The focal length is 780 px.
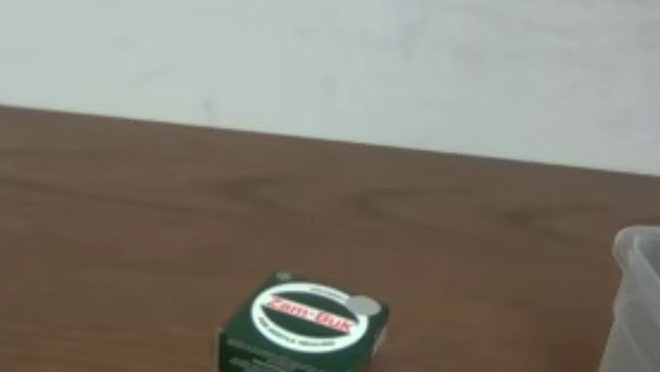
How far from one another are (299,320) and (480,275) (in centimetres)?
14.8

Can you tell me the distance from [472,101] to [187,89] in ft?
0.723

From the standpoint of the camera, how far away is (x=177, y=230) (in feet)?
1.572

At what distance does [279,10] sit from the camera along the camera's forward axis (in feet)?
1.908

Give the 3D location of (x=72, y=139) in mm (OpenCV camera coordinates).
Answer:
(-184, -32, 578)

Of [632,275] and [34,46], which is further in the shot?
[34,46]

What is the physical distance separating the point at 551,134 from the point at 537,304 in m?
0.213

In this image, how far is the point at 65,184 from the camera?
0.518 metres

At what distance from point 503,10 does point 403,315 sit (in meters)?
0.269

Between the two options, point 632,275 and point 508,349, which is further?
point 508,349

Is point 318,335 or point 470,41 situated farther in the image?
point 470,41

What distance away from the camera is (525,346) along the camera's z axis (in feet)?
1.334

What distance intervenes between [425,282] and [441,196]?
4.64 inches

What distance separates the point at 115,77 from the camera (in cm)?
60.6

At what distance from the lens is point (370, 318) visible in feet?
1.223

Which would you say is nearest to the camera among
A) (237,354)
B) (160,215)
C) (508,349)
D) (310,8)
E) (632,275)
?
(632,275)

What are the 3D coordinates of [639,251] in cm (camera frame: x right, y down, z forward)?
(13.0, 2.7, 31.4)

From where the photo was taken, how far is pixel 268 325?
36.1cm

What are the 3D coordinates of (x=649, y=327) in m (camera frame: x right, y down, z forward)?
(0.126, 0.056, 0.293)

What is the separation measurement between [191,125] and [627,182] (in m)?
0.354

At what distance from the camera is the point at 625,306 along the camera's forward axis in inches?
12.47

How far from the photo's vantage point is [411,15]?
58.1 centimetres

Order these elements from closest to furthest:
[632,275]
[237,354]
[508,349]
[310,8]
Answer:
[632,275] → [237,354] → [508,349] → [310,8]
